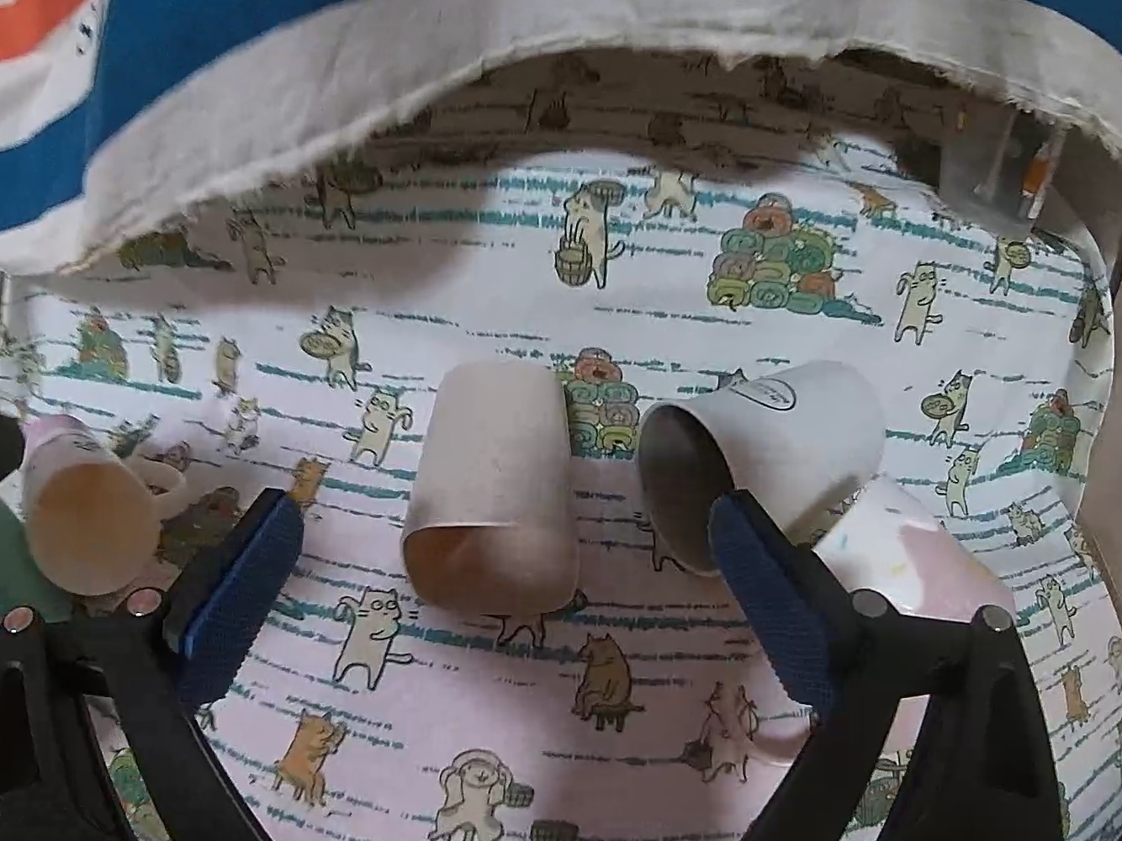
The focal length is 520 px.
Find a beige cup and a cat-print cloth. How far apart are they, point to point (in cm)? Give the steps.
Beige cup: pixel (495, 483), depth ≈ 18.8 cm
Cat-print cloth: pixel (649, 228), depth ≈ 24.0 cm
Gap across the image ≈ 13.1 cm
Depth gap = 24.0 − 18.8 = 5.2 cm
Distance = √(gap across the image² + depth gap²) = √(13.1² + 5.2²) = 14.1 cm
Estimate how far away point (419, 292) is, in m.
0.281
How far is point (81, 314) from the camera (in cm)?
33.6
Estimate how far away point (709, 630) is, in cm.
19.2
